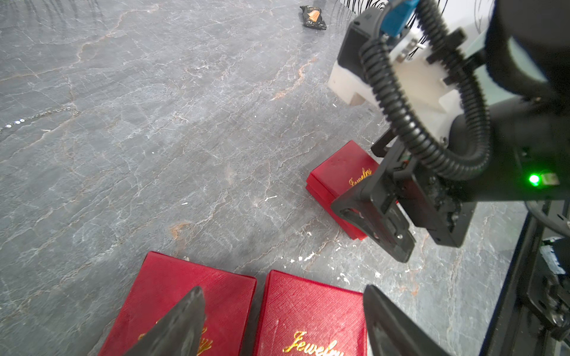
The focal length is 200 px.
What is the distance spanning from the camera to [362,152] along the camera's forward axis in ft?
0.82

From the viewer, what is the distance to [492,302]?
0.764 ft

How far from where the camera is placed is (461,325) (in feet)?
0.69

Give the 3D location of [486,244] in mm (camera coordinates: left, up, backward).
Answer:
(-278, -83, -272)

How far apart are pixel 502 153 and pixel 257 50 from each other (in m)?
0.38

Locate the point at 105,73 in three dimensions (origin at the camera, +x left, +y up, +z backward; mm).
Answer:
(237, 133, -266)

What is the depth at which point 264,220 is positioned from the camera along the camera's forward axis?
0.717 ft

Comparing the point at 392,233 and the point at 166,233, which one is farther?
the point at 166,233

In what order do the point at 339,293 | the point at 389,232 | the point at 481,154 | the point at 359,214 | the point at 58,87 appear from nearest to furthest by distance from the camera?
the point at 481,154 → the point at 389,232 → the point at 339,293 → the point at 359,214 → the point at 58,87

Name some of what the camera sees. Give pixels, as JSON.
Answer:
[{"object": "thin silver chain", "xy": [40, 115]}]

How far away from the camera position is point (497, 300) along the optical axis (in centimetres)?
23.6

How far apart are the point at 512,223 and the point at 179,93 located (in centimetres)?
52.6

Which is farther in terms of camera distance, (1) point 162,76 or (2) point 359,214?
(1) point 162,76

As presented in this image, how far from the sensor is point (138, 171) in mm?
213

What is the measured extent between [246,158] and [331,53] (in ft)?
1.07

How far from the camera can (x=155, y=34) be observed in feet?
1.07

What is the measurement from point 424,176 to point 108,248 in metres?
0.25

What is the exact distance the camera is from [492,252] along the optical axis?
26.8 centimetres
